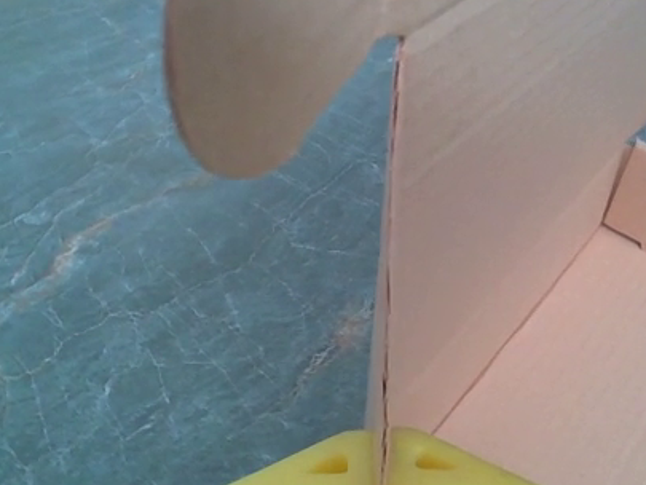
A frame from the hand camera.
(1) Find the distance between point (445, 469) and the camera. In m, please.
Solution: 0.078 metres.
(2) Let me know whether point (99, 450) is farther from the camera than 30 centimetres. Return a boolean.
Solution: False
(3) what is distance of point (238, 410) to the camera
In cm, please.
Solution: 19.9 centimetres.
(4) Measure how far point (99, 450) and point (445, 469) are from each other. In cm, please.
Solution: 14.5 centimetres.
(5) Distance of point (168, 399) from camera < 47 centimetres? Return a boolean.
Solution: True
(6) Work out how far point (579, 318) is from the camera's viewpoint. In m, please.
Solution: 0.206 metres.
